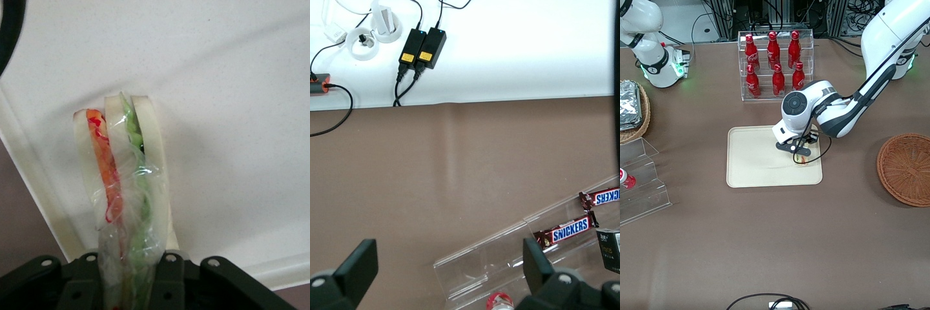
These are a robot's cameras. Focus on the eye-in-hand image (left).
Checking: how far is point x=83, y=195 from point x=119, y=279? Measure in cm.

9.7 cm

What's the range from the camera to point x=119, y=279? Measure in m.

0.110 m

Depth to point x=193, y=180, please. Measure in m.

0.187 m

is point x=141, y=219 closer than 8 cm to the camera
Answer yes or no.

no

